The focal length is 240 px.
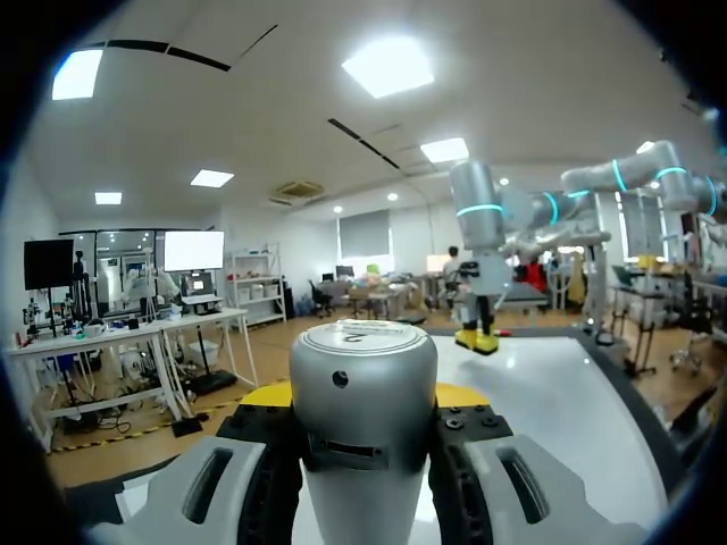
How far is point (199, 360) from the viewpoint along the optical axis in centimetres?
218.3

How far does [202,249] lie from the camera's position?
1.826m

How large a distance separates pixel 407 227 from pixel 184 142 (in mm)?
4733

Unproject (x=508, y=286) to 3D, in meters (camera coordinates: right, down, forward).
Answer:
(0.276, 0.012, 0.422)

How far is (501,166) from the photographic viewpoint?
319.1cm

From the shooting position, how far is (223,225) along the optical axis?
423.5cm

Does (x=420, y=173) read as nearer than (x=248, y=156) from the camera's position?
No

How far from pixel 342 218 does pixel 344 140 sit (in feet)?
11.172

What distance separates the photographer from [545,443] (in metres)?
0.202

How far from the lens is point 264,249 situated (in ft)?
16.415

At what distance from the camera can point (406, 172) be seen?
3.837 m

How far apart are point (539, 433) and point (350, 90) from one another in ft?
8.217

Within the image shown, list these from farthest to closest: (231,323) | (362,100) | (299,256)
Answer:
(299,256)
(231,323)
(362,100)

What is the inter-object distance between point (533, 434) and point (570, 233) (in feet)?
5.292

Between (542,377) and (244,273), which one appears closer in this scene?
(542,377)

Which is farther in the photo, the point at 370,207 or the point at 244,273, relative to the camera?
the point at 370,207

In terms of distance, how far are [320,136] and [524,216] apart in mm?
2769

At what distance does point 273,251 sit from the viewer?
5.198 metres

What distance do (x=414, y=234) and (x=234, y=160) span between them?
403.5 centimetres

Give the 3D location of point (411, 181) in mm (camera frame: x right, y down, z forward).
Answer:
(764, -1792, 4018)

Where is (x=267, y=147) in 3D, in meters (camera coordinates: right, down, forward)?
(-1.294, -1.706, 2.526)

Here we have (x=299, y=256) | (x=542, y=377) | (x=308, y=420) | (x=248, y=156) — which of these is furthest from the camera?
(x=299, y=256)

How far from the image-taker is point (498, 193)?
1.424ft
